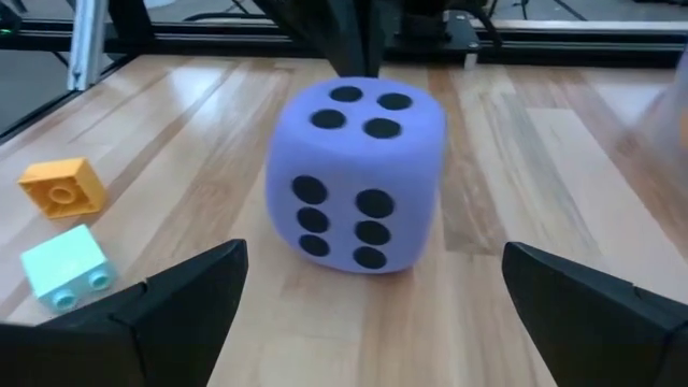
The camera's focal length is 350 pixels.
Which is nearer in depth, the point at x=409, y=357 or the point at x=215, y=307?
=> point at x=215, y=307
What distance separates the die at x=355, y=177 from the camera, in centimeters? Number only.
=> 14.4
Quick one: depth of the point at x=231, y=22, in centimeters? Number only.
=> 50.6
Say whether the point at x=69, y=252 is located less than 30 cm from the camera that shot this.
=> Yes
Let me know the depth of the point at x=241, y=132. Use centimeters. Number only.
=> 30.4
